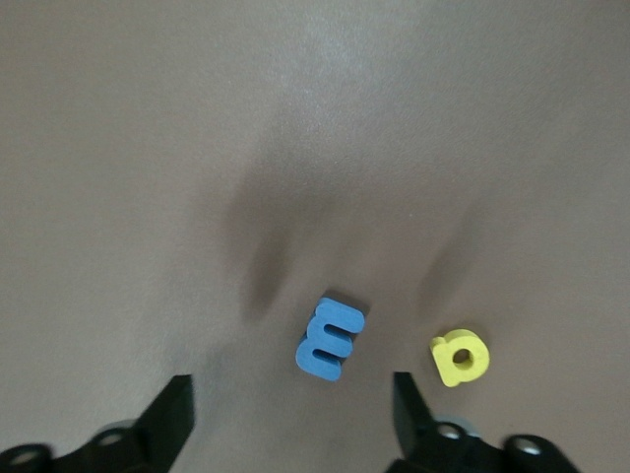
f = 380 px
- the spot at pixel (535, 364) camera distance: 18.7 cm
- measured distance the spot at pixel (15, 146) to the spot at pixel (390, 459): 23.4 cm
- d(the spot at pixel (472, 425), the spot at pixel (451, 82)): 16.7 cm
